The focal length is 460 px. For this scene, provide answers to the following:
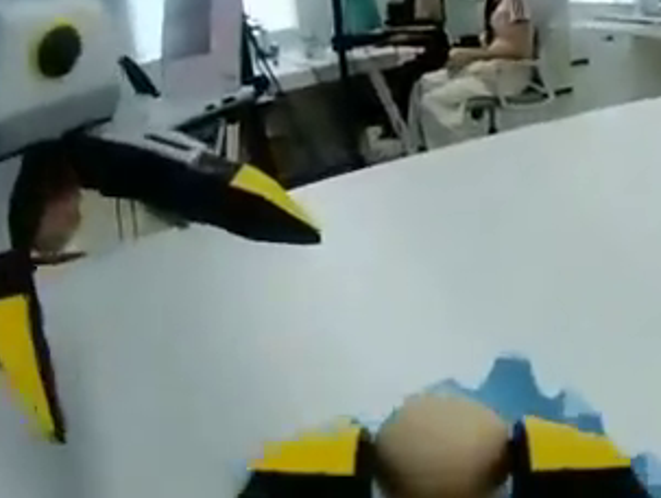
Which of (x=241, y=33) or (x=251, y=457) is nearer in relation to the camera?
(x=251, y=457)

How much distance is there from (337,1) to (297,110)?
56.6 cm

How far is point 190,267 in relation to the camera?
42.4 centimetres

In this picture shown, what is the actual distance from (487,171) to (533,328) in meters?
0.278

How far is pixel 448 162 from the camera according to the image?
21.08 inches

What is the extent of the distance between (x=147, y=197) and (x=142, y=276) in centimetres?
23.7

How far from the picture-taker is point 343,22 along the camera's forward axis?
1575 millimetres

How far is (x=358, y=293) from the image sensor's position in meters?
0.334

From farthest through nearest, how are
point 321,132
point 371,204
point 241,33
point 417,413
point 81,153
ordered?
point 321,132
point 241,33
point 371,204
point 81,153
point 417,413

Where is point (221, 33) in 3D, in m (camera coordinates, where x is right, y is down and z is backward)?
(-0.160, -0.279, -0.557)

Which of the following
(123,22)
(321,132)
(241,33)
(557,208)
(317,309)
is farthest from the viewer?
(123,22)

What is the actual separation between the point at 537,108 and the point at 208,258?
2034mm

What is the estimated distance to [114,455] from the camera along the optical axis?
0.764 feet

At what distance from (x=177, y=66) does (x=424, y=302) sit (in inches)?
23.91

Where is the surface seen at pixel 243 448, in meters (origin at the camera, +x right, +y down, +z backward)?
(-0.051, 0.106, -0.227)

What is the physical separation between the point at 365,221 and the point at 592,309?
0.765 ft

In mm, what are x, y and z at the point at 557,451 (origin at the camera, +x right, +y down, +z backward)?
(46, 45, -83)

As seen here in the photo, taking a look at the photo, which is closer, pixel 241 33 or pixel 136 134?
pixel 136 134

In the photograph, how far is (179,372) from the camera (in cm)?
29.2

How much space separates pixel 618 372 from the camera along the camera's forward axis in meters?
0.207

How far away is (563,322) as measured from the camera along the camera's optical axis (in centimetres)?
25.5

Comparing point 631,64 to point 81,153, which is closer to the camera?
point 81,153

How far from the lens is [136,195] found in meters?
0.215
